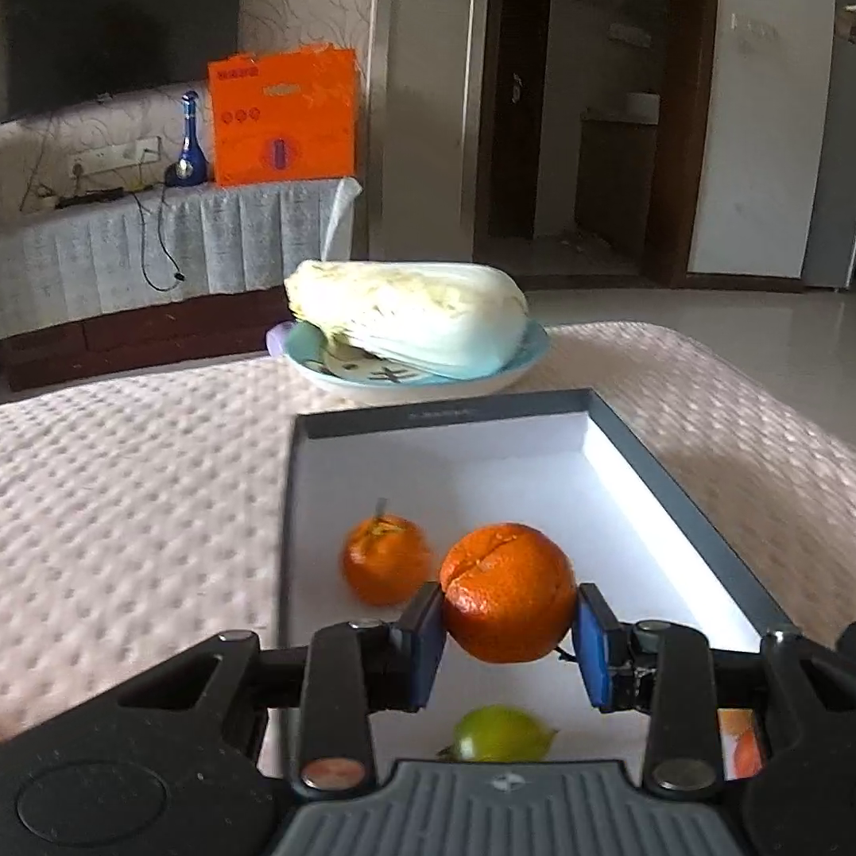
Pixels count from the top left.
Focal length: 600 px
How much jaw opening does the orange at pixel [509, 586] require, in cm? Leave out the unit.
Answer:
3.2
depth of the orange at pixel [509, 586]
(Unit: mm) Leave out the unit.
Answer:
141
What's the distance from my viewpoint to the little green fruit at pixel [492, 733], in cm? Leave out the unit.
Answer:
17.2
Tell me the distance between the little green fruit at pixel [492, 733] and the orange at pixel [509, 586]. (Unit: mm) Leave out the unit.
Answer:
63
